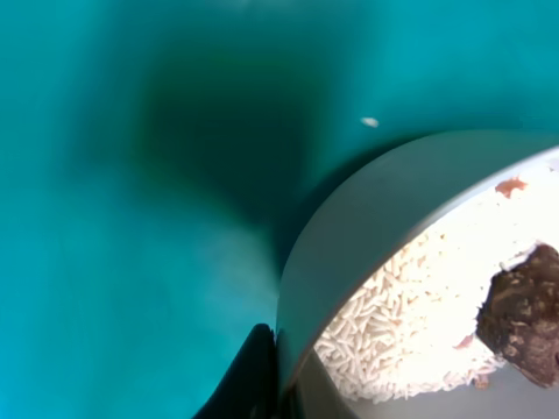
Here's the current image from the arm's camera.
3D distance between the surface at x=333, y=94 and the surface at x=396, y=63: 0.7 inches
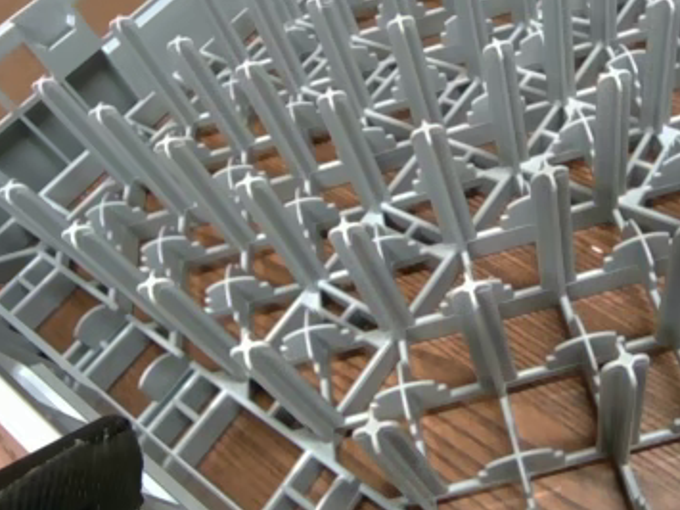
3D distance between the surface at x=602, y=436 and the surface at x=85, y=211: 12.6 inches
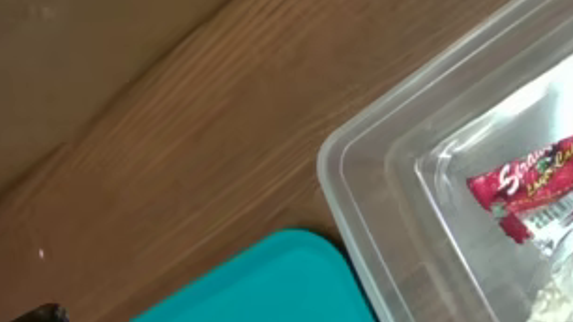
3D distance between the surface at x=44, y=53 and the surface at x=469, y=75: 12.5 inches
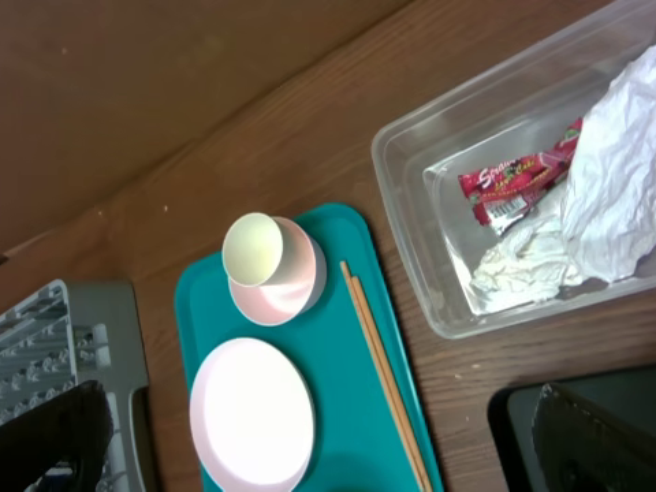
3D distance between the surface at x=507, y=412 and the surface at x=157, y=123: 21.3 inches
